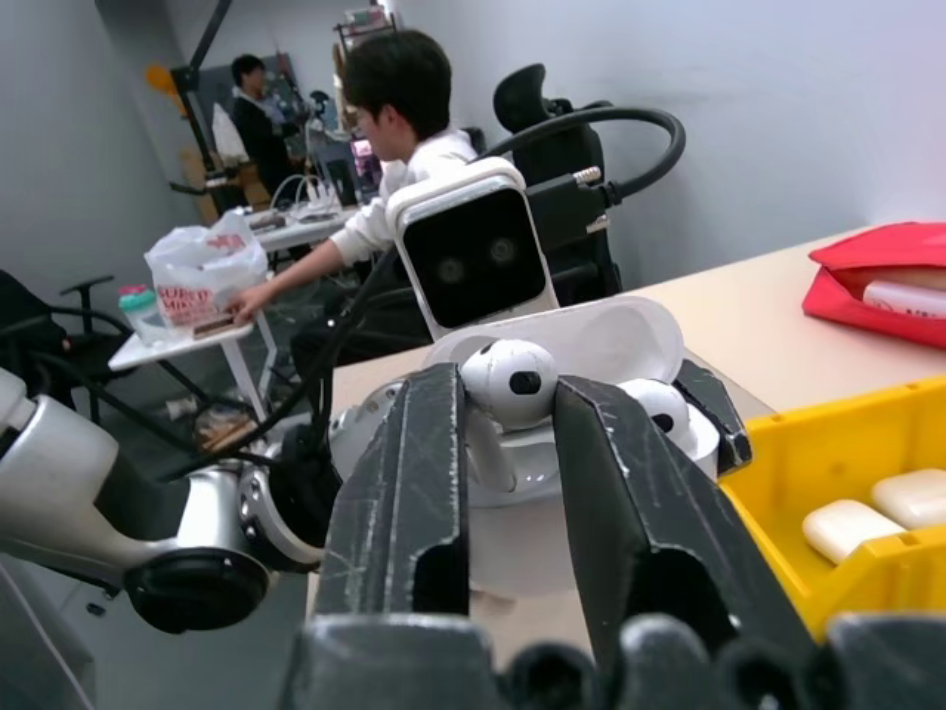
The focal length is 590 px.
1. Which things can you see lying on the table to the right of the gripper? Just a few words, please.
Red pouch, yellow bin, white cases
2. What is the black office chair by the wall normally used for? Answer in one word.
Sitting
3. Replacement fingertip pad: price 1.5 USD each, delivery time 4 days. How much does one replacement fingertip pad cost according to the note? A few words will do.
1.5 USD each
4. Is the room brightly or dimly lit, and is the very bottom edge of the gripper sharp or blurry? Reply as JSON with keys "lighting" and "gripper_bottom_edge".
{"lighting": "bright", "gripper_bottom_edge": "blurry"}
